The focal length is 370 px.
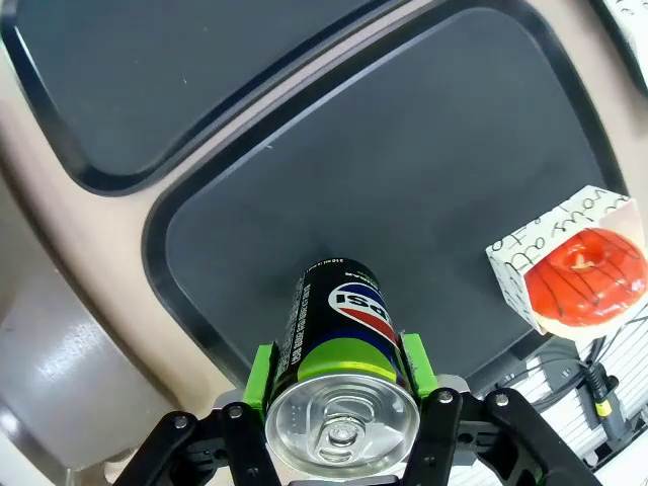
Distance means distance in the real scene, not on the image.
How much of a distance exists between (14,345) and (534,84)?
506mm

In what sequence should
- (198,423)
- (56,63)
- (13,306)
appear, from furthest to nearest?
1. (13,306)
2. (56,63)
3. (198,423)

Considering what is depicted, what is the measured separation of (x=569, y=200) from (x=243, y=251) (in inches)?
9.45

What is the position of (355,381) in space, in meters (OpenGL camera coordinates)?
(0.009, -0.038, -0.099)

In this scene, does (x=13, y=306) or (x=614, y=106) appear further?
(x=13, y=306)

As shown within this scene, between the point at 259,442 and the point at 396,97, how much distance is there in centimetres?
20.5

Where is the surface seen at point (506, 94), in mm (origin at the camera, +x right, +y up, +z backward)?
(124, 104, -213)

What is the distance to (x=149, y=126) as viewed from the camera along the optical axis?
217 mm

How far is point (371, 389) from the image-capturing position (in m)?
0.100

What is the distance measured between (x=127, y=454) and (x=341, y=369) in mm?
332

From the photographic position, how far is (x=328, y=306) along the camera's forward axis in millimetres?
140

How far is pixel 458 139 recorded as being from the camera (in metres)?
0.222

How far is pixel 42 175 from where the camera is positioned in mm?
222

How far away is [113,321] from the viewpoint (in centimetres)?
25.4

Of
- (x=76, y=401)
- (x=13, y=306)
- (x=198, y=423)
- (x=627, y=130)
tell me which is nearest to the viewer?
(x=198, y=423)

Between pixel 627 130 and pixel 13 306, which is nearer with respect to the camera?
pixel 627 130

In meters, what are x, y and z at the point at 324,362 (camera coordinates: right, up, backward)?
(0.000, -0.034, -0.104)

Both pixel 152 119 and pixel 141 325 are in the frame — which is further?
pixel 141 325

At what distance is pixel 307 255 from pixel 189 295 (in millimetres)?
89

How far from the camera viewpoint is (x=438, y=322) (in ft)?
0.843

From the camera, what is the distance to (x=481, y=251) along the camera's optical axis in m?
0.243

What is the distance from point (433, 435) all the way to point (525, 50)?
9.87 inches

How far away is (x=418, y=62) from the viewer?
0.685 ft
